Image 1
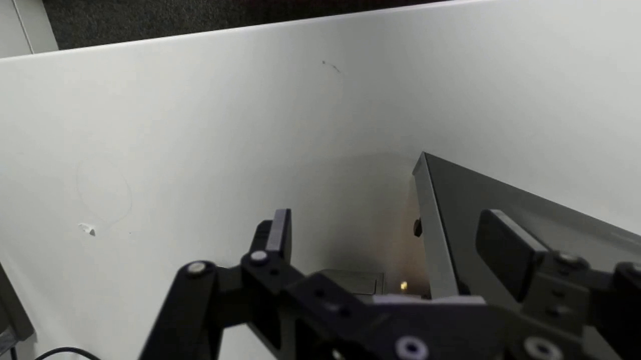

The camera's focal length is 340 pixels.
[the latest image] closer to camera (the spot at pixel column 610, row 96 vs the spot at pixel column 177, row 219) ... the spot at pixel column 610, row 96
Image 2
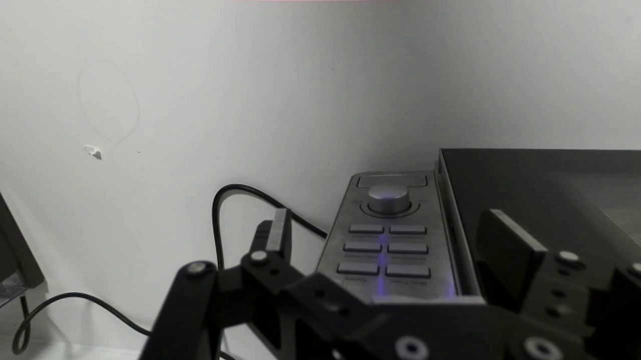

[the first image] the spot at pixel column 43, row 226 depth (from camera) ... 19.3 inches
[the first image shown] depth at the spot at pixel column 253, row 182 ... 15.4 inches
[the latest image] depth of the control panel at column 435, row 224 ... 8.9 inches
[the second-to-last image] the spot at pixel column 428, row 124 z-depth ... 12.9 inches
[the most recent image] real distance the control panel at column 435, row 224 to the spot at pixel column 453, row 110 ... 5.1 inches
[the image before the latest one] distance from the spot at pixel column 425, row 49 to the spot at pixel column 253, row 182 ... 8.8 inches
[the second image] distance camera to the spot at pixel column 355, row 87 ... 12.6 inches
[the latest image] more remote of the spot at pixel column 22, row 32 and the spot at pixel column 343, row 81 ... the spot at pixel column 22, row 32
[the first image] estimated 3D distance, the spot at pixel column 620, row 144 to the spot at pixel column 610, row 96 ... 1.7 inches
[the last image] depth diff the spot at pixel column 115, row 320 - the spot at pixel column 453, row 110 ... 9.6 inches
